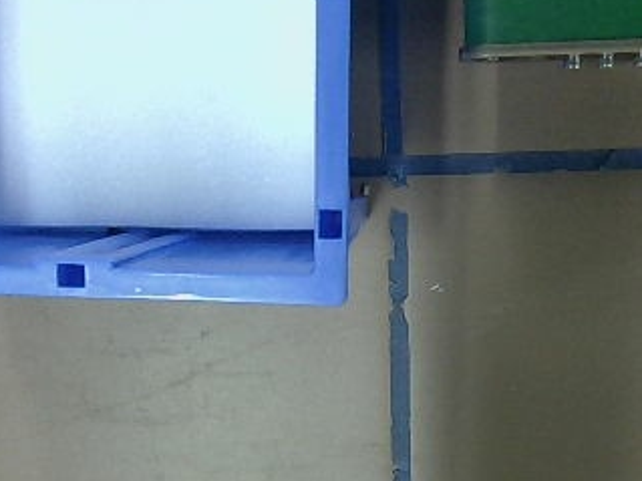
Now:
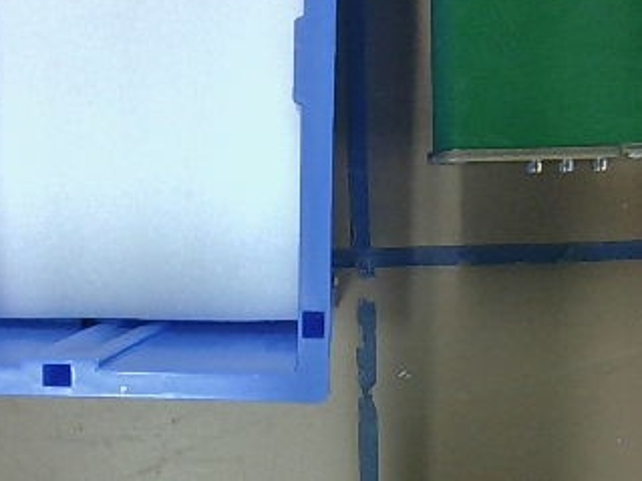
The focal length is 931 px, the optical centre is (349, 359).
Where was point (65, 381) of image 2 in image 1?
[79, 281]
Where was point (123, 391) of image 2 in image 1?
[138, 292]
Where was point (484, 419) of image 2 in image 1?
[519, 335]
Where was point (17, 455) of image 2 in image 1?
[48, 367]
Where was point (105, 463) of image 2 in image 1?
[135, 376]
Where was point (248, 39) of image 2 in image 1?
out of view
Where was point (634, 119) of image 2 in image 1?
out of view
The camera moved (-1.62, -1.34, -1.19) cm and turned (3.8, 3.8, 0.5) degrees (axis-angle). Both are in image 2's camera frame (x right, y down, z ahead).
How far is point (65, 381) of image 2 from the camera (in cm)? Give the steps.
In image 1: (79, 281)
Lens distortion: small
Without the rotation = (79, 281) rotated by (-3.8, -3.8, -0.5) degrees = (11, 345)
Disparity in x = 11 - 65 = -54 px
Pixels from centre = 11 - 349 = -338 px
Depth = (focal length × move right - pixels from centre × move ahead) / disparity = (931 × (-1.62) - (-338) × (-1.19)) / (-54) = (-1508.22 - 402.22) / (-54) = -1910.44 / (-54) = 35.4 cm
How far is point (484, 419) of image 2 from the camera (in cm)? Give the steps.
In image 1: (519, 335)
Lens distortion: small
Without the rotation = (519, 335) rotated by (-3.8, -3.8, -0.5) degrees = (456, 396)
Disparity in x = 456 - 484 = -28 px
Pixels from centre = 456 - 349 = 107 px
Depth = (focal length × move right - pixels from centre × move ahead) / disparity = (931 × (-1.62) - 107 × (-1.19)) / (-28) = (-1508.22 - (-127.33)) / (-28) = -1380.89 / (-28) = 49.3 cm
